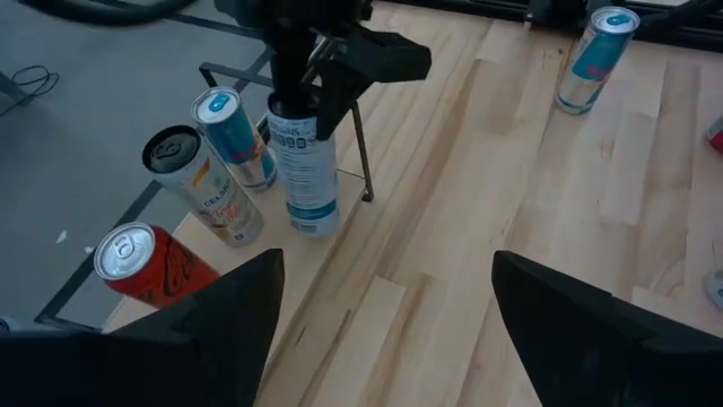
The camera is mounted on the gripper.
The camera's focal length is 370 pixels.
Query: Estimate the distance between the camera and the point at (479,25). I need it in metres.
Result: 0.671 m
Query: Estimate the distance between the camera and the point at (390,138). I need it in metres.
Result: 0.561 m
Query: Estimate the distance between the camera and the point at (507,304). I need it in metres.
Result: 0.099 m
